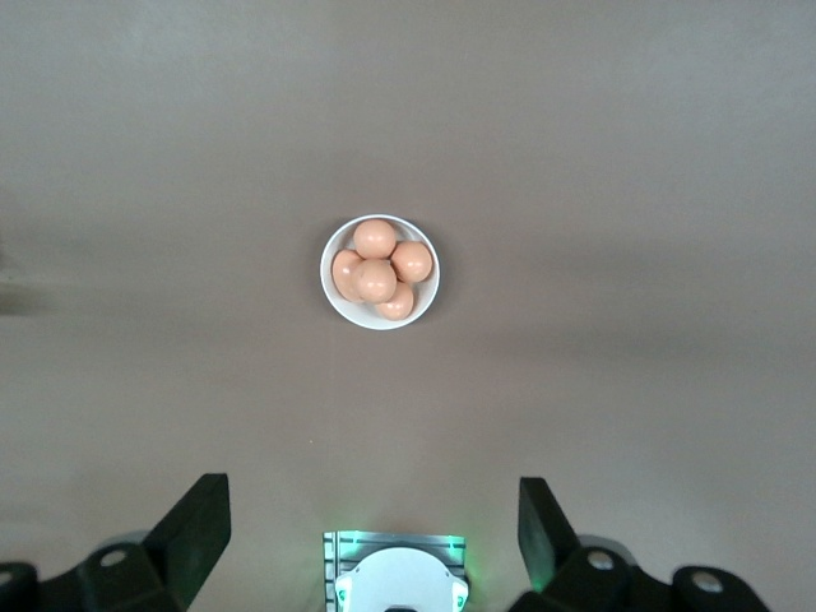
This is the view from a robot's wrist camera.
Prompt: From the gripper's fingertips, what is the position of the orange-brown egg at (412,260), in inches? Axes: x right, y down, z forward.
Response: [0.5, -4.2, 12.6]

